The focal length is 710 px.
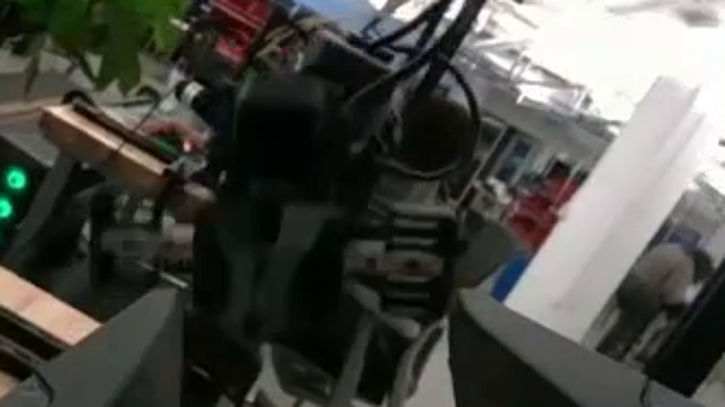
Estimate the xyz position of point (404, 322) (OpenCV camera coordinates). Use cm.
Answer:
(1.9, 5.9, 35.4)

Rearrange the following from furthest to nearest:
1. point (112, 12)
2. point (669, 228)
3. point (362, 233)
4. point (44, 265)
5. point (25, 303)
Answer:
point (669, 228)
point (44, 265)
point (25, 303)
point (112, 12)
point (362, 233)

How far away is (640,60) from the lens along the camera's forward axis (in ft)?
15.820

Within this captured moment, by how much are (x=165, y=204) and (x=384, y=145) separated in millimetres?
1298

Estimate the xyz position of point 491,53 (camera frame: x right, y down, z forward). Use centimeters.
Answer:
(87.2, -104.1, 507.7)

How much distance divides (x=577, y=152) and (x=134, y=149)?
3904 millimetres

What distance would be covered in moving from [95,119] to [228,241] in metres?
1.488

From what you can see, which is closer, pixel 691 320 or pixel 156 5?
pixel 156 5

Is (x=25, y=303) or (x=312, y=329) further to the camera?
(x=25, y=303)

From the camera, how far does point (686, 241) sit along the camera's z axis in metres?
4.665

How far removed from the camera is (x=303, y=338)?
14.49 inches

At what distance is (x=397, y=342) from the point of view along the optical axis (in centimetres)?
34.4

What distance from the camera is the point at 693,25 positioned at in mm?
4627

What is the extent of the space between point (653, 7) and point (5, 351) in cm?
493.4

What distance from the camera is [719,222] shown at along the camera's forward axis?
15.105ft

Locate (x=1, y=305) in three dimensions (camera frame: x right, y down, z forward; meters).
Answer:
(-0.378, 0.107, 0.697)

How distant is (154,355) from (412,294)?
0.949 ft

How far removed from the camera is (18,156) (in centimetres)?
231.9

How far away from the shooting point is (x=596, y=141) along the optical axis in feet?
16.329

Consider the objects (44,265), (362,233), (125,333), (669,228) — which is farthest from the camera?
(669,228)

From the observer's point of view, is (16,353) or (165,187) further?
(165,187)

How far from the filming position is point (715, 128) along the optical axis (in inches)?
178.68

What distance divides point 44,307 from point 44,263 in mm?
1418
